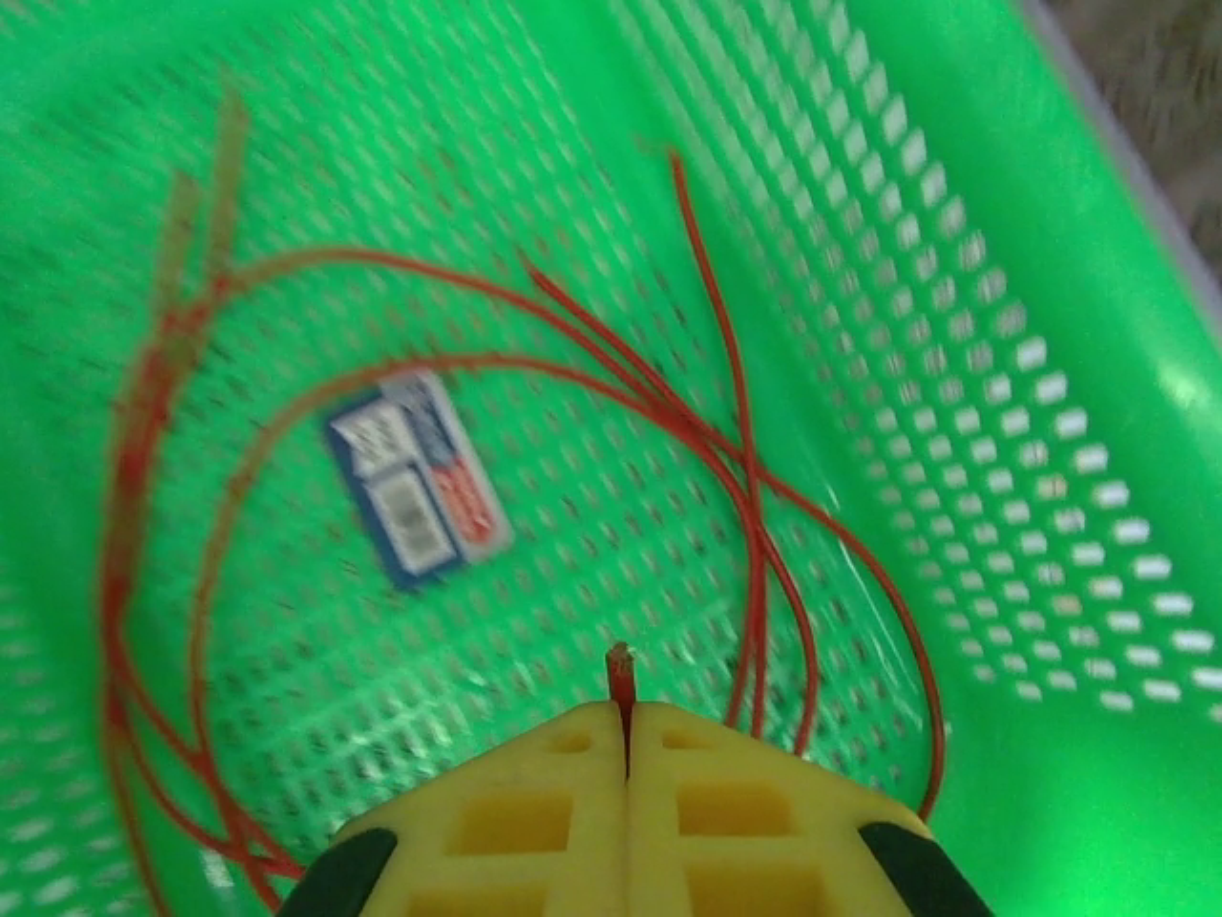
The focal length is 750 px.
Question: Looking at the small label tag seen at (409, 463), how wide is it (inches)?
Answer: The width of the small label tag seen at (409, 463) is 1.3 in.

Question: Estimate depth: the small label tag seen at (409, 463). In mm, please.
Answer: Relative to the camera, the small label tag seen at (409, 463) sits at a depth of 200 mm.

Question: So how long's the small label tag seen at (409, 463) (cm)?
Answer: Along its longest axis, the small label tag seen at (409, 463) measures 5.2 cm.

